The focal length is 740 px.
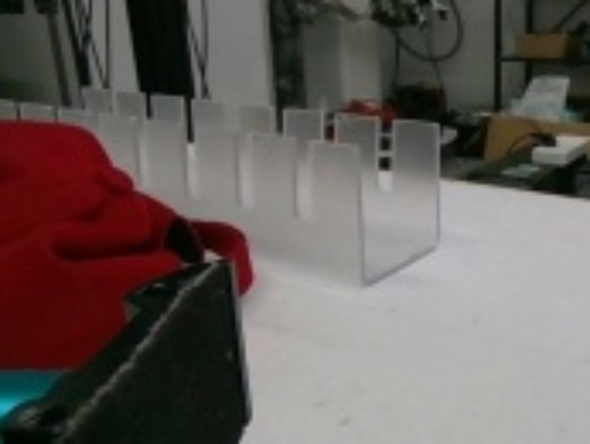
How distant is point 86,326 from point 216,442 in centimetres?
19.8

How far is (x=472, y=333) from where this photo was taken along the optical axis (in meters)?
0.292

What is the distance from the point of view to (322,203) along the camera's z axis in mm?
352

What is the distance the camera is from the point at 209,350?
0.093m

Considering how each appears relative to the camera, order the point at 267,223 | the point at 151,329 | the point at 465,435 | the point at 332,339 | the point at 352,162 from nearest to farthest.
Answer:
the point at 151,329
the point at 465,435
the point at 332,339
the point at 352,162
the point at 267,223

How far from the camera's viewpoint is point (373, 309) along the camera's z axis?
32.4cm

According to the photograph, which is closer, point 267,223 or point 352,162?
point 352,162

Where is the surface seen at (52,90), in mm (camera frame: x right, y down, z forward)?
(-664, -368, 2337)

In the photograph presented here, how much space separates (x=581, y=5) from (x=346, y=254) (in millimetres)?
3111

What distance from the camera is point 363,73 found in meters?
3.215

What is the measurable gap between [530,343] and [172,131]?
222mm

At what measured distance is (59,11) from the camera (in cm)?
222.4

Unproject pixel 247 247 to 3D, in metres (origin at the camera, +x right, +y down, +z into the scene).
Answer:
(-0.020, 0.012, 0.356)

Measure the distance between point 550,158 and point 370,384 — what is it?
5.132 feet

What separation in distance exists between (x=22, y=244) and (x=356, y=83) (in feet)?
9.816

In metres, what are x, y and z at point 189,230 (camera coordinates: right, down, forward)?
(-0.043, 0.004, 0.335)

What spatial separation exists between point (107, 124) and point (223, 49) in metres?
2.215

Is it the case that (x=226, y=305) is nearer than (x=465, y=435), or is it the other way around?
(x=226, y=305)

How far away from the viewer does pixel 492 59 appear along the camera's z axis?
3.228m

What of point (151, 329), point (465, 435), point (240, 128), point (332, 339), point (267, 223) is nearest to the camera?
point (151, 329)

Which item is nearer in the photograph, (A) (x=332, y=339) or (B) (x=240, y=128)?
(A) (x=332, y=339)

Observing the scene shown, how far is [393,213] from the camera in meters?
0.396

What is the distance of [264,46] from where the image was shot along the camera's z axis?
270.1 centimetres
